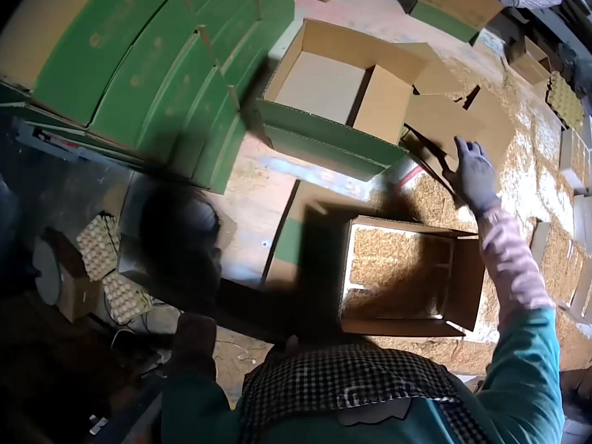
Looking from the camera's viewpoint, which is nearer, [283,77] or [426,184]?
[283,77]

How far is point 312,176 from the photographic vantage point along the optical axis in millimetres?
614

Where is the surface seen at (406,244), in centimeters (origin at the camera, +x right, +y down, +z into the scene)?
(21.7, 4.4, 47.6)

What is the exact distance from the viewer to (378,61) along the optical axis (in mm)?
406

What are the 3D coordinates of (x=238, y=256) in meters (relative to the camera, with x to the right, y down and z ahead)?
(-0.141, 0.080, 0.608)

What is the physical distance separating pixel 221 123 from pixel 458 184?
45.6 cm

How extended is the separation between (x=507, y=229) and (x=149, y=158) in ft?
1.762

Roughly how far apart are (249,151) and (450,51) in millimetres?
743

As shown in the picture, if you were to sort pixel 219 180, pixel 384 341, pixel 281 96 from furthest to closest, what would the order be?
pixel 384 341, pixel 219 180, pixel 281 96

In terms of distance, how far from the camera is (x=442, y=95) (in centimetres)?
58.0

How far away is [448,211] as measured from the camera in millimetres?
578

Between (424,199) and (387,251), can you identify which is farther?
(424,199)

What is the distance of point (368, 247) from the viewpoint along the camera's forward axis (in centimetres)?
47.5

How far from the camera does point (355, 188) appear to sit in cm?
60.8

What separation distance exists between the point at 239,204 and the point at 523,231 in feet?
2.800

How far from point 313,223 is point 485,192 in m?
0.353

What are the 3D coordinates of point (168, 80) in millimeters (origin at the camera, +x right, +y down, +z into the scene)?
(-176, -183, 271)

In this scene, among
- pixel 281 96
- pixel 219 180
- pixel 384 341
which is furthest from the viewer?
pixel 384 341

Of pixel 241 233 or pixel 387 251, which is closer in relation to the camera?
pixel 387 251

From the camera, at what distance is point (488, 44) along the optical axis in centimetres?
61.7

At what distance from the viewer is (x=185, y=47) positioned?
0.270 meters

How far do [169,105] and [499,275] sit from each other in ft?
1.739

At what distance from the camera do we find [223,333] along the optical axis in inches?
51.68
